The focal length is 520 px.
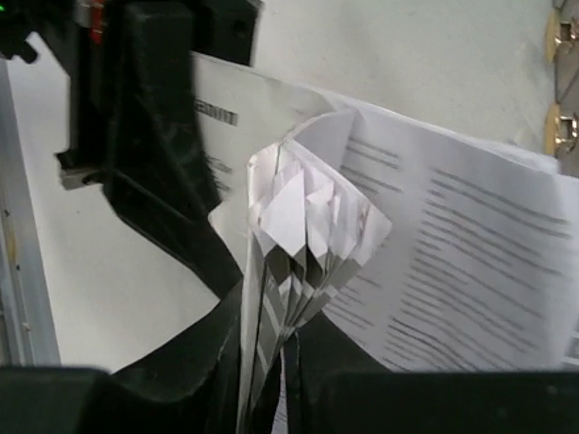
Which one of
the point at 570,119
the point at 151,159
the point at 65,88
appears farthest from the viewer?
the point at 65,88

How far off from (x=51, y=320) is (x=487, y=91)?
14.59 inches

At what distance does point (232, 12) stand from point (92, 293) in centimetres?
25.7

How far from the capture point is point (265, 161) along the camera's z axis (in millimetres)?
98

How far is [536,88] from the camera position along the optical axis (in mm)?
390

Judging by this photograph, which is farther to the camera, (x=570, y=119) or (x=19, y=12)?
(x=570, y=119)

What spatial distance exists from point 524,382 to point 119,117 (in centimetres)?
19.8

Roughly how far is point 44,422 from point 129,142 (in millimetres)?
193

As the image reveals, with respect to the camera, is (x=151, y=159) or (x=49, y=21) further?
(x=49, y=21)

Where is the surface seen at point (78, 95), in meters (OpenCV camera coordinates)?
(-0.086, -0.050, 0.212)

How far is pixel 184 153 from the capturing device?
20.0 centimetres

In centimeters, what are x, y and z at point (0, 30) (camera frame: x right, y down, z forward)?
(-15.3, -9.8, 27.3)

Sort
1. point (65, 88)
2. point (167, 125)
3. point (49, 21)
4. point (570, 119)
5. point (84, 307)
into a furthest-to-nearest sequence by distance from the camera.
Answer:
point (65, 88)
point (84, 307)
point (570, 119)
point (49, 21)
point (167, 125)

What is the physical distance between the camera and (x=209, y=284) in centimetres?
22.9

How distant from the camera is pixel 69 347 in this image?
1.203ft

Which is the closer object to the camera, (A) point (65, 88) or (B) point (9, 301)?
(B) point (9, 301)

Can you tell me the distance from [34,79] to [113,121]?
1.026 ft

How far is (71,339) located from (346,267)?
1.077 feet

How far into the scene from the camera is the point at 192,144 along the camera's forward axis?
201 mm

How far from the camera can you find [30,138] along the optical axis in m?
0.440

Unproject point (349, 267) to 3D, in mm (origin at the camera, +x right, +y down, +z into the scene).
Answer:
(11, 10, 98)

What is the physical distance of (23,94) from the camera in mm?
460

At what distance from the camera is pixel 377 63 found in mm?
419
